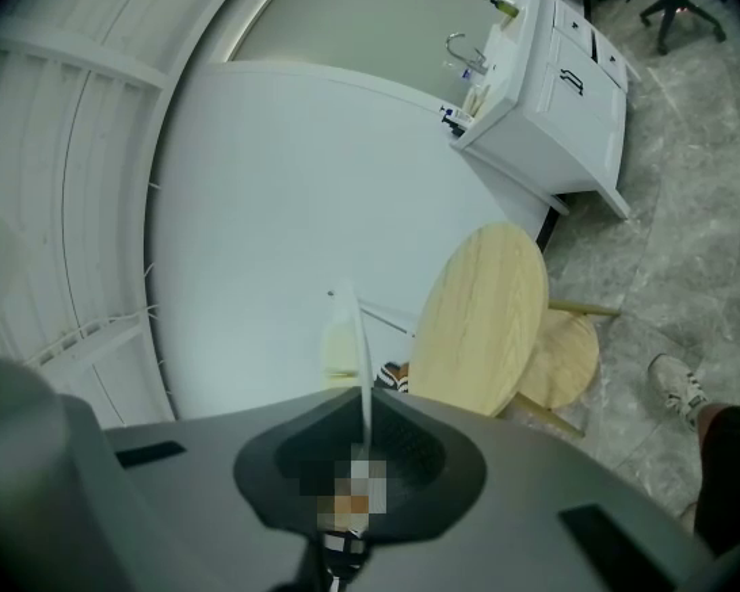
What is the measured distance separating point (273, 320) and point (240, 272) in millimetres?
373

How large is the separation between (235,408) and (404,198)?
7.510ft

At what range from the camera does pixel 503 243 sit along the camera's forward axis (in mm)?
417

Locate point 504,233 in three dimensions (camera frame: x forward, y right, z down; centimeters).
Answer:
(42.1, 31.9, -14.6)

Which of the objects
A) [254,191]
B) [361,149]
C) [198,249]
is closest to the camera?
[361,149]

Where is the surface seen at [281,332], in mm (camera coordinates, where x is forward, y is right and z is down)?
(1308, -596, 248)

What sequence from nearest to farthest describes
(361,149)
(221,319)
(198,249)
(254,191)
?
(361,149) → (254,191) → (198,249) → (221,319)

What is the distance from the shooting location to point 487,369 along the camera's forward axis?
33.7 cm

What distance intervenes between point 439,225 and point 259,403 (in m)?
1.969

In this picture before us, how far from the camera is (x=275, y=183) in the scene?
0.992 m

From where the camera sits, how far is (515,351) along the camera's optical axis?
28.3cm

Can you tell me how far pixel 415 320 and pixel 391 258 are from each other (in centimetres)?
40.8

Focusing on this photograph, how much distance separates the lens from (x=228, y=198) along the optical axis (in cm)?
102.5

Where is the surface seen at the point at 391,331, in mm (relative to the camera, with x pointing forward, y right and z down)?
(1254, 130, 219)

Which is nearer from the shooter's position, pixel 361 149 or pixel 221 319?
pixel 361 149

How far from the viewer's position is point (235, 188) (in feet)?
3.297

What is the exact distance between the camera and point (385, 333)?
126.4cm

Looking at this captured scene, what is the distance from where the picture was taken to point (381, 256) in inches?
43.43

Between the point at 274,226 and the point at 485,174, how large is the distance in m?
1.207

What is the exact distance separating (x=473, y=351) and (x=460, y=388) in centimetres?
8.3

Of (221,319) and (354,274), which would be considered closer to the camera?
(354,274)

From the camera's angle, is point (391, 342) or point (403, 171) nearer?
point (403, 171)

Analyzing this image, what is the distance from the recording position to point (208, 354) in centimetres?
145.0
